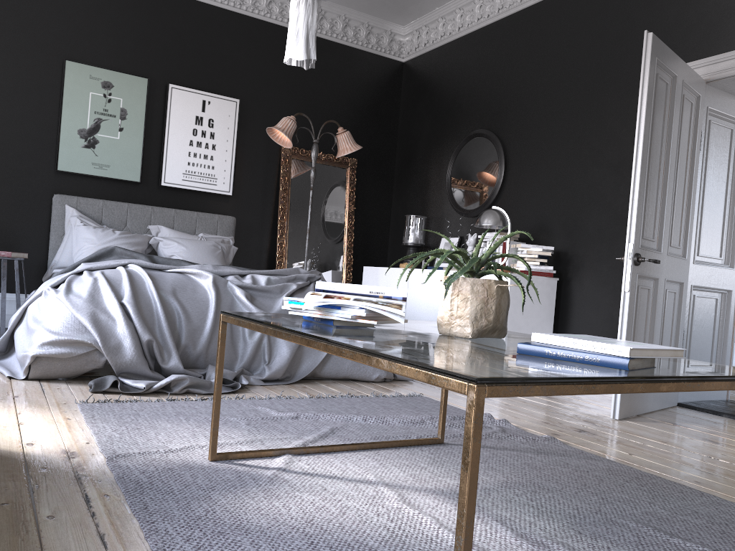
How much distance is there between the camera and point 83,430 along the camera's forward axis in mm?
2656

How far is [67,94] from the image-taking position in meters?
6.09

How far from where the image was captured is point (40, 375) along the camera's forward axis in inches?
142

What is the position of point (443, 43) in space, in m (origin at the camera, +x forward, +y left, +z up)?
(7.34, -0.87, 2.83)

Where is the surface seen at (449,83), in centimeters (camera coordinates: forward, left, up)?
(723, -93, 232)

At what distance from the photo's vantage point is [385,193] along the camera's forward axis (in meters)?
8.04

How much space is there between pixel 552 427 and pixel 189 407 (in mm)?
1957

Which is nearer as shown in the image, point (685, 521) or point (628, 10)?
point (685, 521)

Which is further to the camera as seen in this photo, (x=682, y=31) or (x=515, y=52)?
(x=515, y=52)

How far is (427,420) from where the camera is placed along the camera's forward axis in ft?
11.1

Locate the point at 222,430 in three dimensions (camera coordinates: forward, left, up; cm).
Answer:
(283, 64, -63)

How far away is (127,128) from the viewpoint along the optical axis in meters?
6.38

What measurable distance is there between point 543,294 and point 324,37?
414 centimetres

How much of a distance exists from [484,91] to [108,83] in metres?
3.81

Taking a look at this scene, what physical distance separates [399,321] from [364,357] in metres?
0.51

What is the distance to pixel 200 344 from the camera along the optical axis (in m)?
3.99

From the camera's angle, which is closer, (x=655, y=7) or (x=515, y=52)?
(x=655, y=7)

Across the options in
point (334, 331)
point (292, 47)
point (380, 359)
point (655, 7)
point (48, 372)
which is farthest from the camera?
point (655, 7)

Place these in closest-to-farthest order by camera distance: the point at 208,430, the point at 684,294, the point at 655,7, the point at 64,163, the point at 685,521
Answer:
the point at 685,521, the point at 208,430, the point at 684,294, the point at 655,7, the point at 64,163

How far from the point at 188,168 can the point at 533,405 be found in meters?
4.42

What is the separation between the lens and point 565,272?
221 inches

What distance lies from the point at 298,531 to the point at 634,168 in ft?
10.2

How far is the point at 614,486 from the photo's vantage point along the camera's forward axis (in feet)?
8.08
